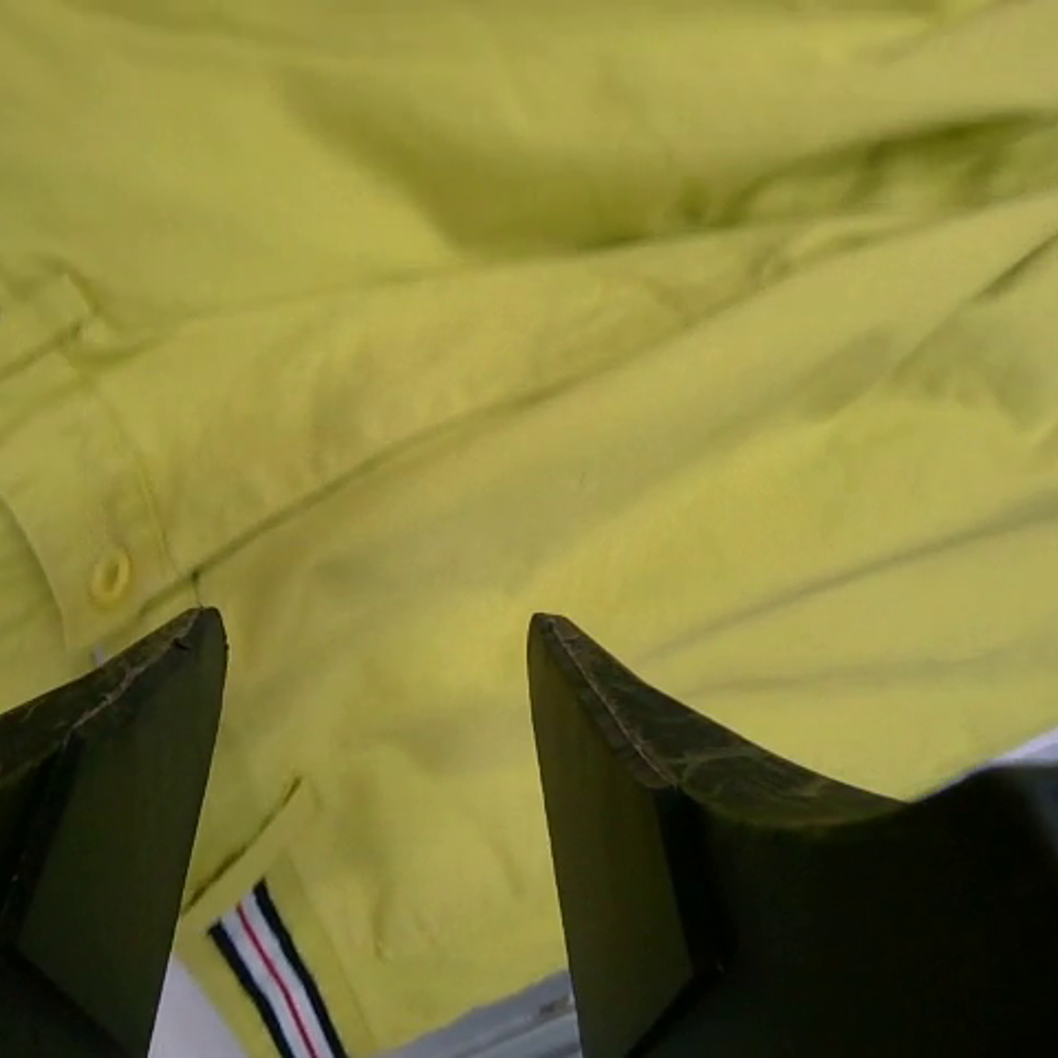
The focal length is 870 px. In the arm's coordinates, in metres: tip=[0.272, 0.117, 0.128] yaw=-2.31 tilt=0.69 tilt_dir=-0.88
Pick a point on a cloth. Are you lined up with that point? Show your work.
Cloth: at (598, 331)
Where the gripper would land, going straight down: (353, 544)
Offset right in the image ≈ 0.068 m
Offset up in the image ≈ 0.055 m
Image right, in the arm's axes = (cos(yaw), sin(yaw)) = (cos(-2.31), sin(-2.31)) = (-0.674, -0.739)
Image up, in the arm's axes = (-sin(yaw), cos(yaw)) = (0.739, -0.674)
Move = offset right · image right + offset up · image up = 0.068 · (-0.674, -0.739) + 0.055 · (0.739, -0.674) = (-0.005, -0.087) m
New position = tip + move = (0.272, 0.117) + (-0.005, -0.087) = (0.267, 0.030) m
Distance to move = √((-0.005)² + (-0.087)²) = 0.087 m
Lined up (within 0.02 m)? 0.087 ≥ 0.02, so no
